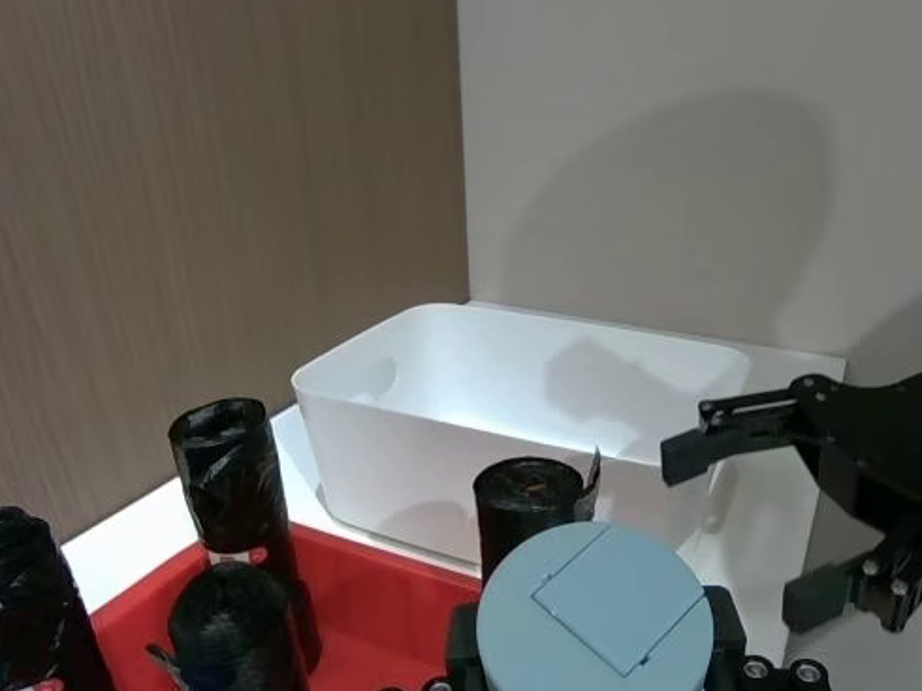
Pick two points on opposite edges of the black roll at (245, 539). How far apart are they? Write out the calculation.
Physical size ~ 4.2 cm
Edges: (207, 549), (289, 529)
Apparent size = sqrt((289 - 207)**2 + (549 - 529)**2) = 84 px
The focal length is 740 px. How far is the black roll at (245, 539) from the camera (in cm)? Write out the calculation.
Distance from the camera = focal length * physical size / apparent size = 740 * 4.2 / 84 = 37.0 cm
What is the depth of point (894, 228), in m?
0.77
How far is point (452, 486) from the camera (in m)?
0.48
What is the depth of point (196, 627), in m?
0.23
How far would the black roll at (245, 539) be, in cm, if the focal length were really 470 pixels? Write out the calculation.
Distance from the camera = focal length * physical size / apparent size = 470 * 4.2 / 84 = 23.5 cm
